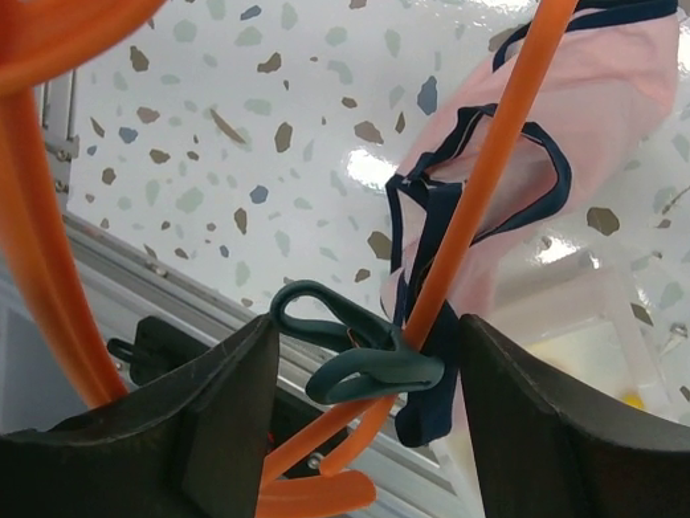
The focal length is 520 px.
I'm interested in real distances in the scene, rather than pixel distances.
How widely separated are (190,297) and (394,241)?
0.611 feet

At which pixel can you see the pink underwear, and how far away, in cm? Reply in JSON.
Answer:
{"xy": [588, 98], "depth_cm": 25.7}

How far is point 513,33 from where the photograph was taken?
28.0 centimetres

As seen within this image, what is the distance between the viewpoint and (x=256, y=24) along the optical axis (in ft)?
1.116

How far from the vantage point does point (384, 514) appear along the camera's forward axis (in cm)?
40.6

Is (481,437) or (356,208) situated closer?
(481,437)

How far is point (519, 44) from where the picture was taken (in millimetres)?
279

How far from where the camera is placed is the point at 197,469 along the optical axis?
8.1cm

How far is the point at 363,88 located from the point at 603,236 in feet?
0.551

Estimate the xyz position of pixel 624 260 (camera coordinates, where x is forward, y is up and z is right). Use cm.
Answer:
(28.8, -0.1, 15.9)

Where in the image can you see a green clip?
(370, 370)

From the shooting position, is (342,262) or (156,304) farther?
(156,304)

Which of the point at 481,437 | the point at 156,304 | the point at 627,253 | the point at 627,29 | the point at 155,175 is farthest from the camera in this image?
the point at 156,304

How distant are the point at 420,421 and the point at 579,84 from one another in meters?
0.197

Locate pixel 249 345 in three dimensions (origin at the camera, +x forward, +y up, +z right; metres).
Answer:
(0.117, -0.019, -0.021)

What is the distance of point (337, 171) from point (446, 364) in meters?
0.216

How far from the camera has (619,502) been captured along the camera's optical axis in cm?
5.3

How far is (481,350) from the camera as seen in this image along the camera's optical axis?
11.8cm

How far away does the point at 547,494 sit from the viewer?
0.073 m
